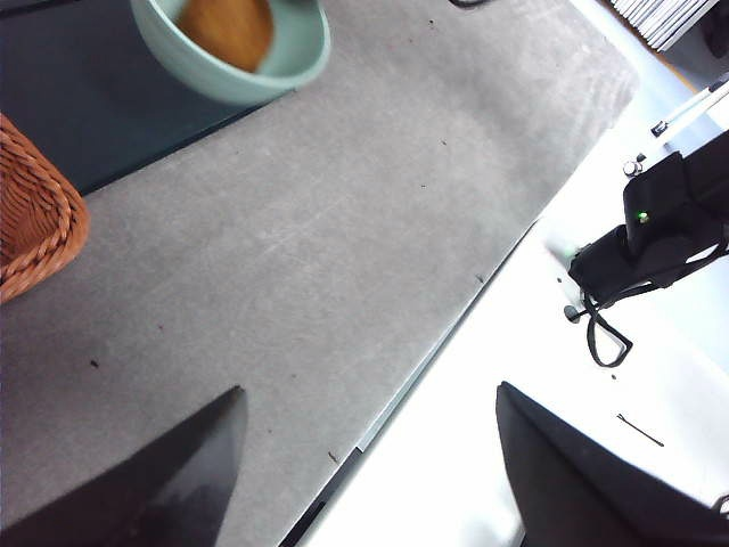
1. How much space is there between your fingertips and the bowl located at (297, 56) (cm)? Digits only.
35.0
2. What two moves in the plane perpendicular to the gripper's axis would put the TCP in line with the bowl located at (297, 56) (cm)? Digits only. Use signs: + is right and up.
-6.0, 8.8
